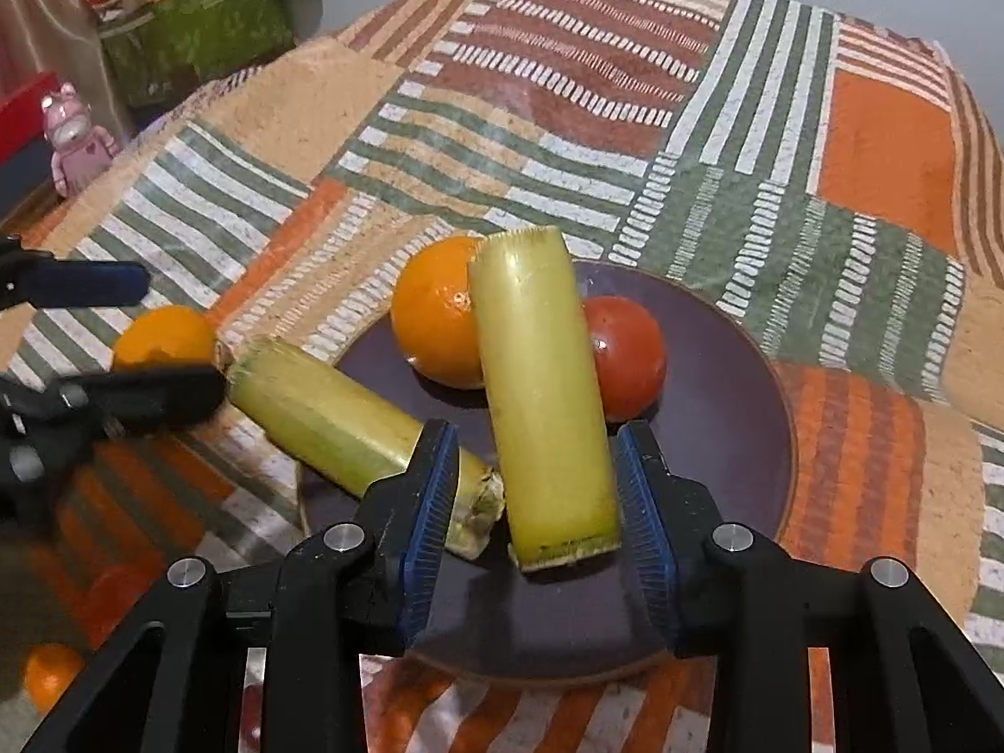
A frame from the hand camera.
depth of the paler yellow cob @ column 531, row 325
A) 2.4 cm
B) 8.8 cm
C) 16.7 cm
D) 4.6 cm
C
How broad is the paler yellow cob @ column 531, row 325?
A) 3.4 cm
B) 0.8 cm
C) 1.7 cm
A
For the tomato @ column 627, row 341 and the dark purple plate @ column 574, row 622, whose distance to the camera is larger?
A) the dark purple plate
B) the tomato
B
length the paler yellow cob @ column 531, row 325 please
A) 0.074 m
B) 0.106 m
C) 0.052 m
B
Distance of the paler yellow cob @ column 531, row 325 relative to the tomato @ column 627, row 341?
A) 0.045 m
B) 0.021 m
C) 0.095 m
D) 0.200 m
A
